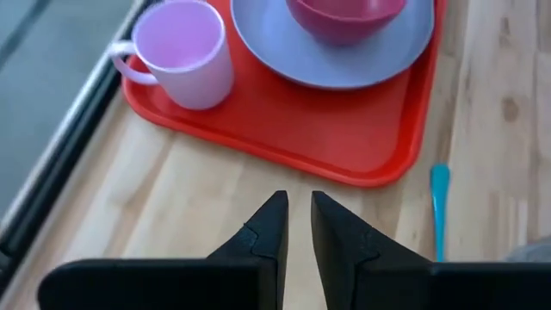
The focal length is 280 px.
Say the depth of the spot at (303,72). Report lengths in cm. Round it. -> Approximately 34 cm
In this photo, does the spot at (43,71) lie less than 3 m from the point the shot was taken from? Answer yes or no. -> Yes
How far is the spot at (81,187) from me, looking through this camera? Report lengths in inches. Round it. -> Approximately 12 in
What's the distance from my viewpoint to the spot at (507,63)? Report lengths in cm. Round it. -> Approximately 36 cm
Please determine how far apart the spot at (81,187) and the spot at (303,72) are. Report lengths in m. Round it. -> Approximately 0.29 m
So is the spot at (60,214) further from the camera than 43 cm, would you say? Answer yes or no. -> No
